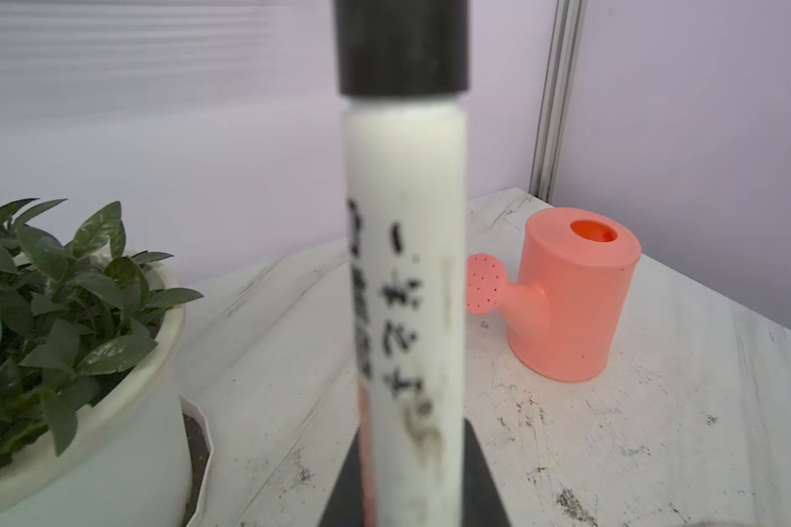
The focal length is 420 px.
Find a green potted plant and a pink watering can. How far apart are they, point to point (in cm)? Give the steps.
Green potted plant: pixel (5, 339), depth ≈ 17.7 cm
Pink watering can: pixel (560, 308), depth ≈ 34.9 cm
Offset in the image plane ≈ 29.3 cm
Depth offset = 34.9 − 17.7 = 17.2 cm
Straight-line distance = √(offset in the image plane² + depth offset²) = √(29.3² + 17.2²) = 34.0 cm
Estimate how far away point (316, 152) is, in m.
0.506
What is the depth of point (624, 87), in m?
0.612
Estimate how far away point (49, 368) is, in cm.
15.6
